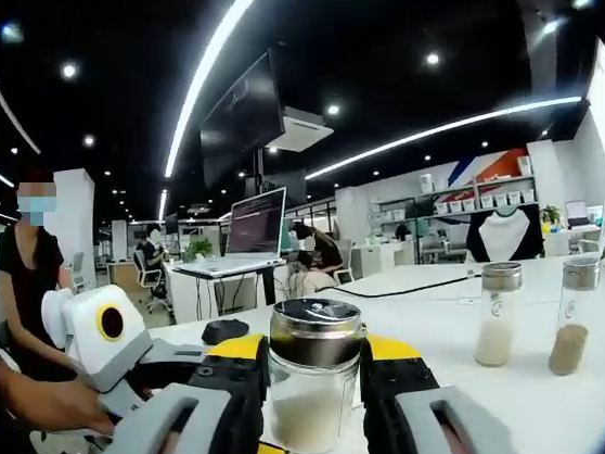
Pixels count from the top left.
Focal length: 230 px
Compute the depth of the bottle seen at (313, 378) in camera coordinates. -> 8.3 cm
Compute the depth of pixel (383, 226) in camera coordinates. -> 545.4 cm
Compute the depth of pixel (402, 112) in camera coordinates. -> 325.9 cm
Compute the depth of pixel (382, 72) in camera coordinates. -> 234.9 cm
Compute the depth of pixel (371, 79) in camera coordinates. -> 253.3 cm
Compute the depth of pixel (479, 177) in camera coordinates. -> 378.2 cm
